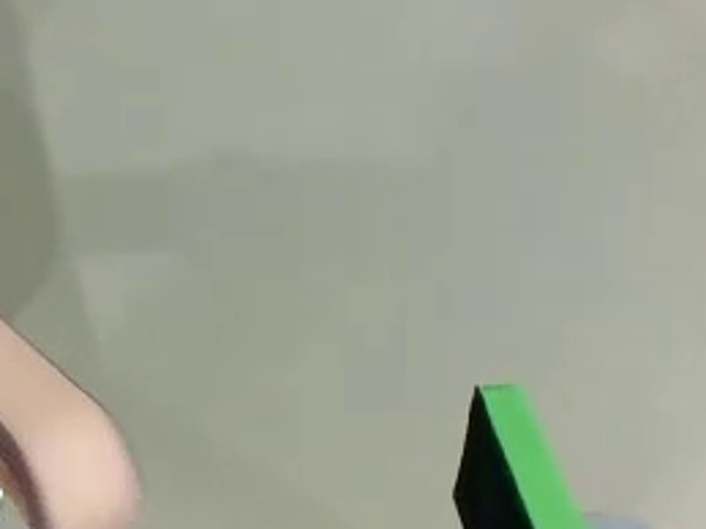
Point (x=500, y=445) appears at a camera distance of 128 mm.
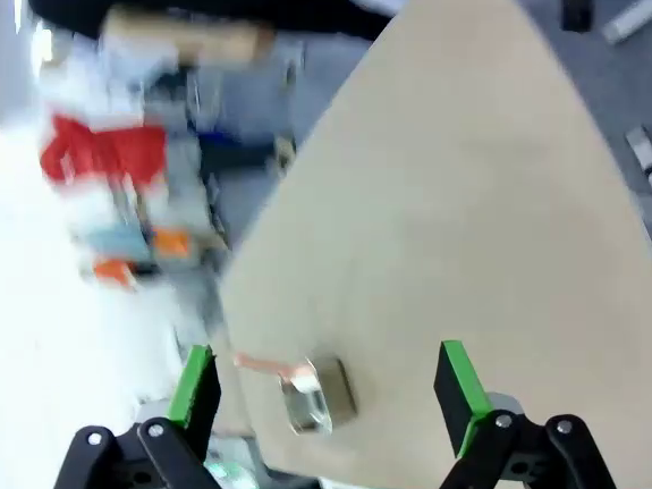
Point (x=372, y=479) appears at a camera distance of 609 mm.
